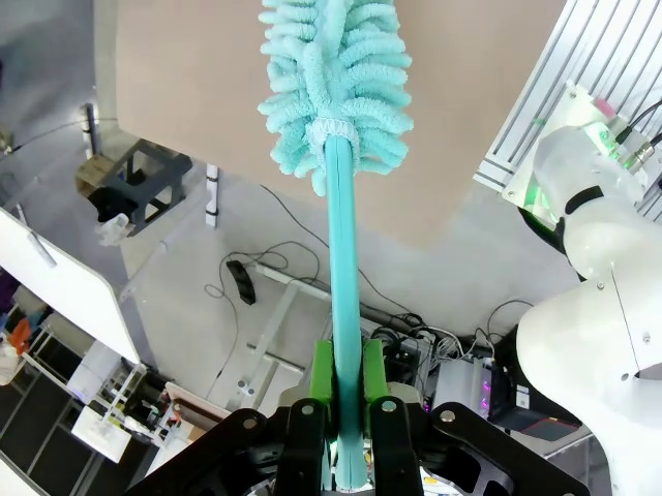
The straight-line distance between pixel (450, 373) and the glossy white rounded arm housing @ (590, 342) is 186 cm.
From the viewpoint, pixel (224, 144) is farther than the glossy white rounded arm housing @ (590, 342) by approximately 27 cm.
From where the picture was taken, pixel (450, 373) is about 200 cm away.
